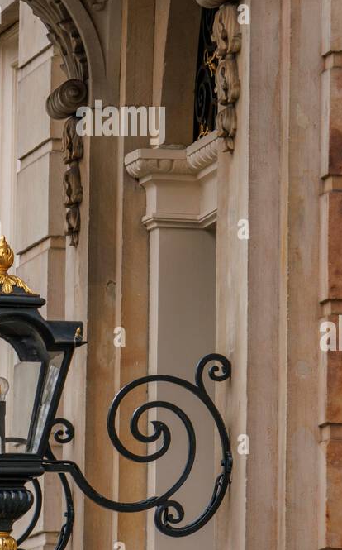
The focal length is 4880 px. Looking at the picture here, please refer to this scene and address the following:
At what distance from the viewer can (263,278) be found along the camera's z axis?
14201 millimetres

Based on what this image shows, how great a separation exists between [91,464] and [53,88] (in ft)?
11.6

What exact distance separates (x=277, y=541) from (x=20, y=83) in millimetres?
8021

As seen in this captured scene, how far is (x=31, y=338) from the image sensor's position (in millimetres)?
14309

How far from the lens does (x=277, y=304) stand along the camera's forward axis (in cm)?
1420

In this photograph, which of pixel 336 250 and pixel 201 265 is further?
pixel 201 265

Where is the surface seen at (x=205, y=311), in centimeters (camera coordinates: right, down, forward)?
(12, 13, 1744)

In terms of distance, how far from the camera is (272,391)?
1414cm

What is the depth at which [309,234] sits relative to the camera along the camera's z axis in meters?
14.2

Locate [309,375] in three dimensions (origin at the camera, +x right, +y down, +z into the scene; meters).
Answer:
(0.40, 0.29, 14.08)

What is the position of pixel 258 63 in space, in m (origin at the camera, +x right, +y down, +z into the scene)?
(0.26, -0.62, 14.36)

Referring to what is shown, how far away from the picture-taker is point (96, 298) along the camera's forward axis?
57.5ft

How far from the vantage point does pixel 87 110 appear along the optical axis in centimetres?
1781

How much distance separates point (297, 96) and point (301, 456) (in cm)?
107

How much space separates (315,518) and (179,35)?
384 centimetres

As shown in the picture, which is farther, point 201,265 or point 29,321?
point 201,265

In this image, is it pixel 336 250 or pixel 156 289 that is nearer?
pixel 336 250

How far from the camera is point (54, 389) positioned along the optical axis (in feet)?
46.9

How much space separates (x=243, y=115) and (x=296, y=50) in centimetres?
29

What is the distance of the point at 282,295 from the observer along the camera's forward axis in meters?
14.2

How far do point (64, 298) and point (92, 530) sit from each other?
3322mm
